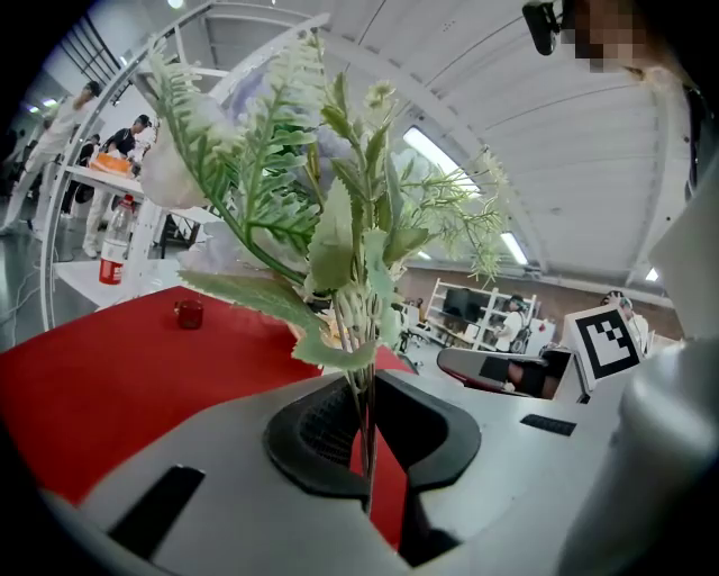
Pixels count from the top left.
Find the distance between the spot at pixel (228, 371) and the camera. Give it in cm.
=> around 22.0 centimeters
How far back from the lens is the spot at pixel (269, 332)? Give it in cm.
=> around 42.4 centimeters
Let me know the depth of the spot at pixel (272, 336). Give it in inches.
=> around 16.0 inches
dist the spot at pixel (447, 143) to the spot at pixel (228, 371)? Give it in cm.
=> around 231.3 centimeters
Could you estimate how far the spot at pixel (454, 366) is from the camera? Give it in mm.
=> around 156 millimeters
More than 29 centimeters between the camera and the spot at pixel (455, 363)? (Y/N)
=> N
